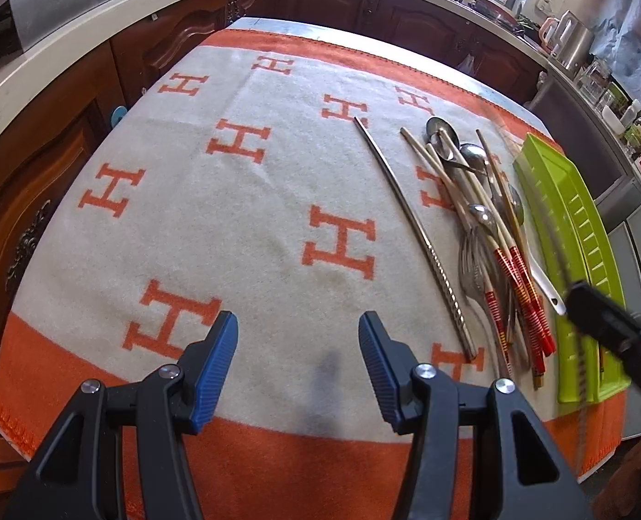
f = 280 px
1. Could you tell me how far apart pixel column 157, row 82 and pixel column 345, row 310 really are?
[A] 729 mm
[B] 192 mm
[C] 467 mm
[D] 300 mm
[D]
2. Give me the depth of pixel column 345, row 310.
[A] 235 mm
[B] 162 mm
[B]
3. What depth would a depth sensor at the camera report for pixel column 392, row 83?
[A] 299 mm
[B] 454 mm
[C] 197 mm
[A]
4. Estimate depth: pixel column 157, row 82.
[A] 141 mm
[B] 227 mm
[B]
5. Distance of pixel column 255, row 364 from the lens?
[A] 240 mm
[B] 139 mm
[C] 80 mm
[B]
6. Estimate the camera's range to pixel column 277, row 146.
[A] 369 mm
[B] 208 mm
[B]
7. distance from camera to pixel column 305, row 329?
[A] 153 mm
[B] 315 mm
[A]
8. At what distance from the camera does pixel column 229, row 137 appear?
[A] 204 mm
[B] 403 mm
[A]
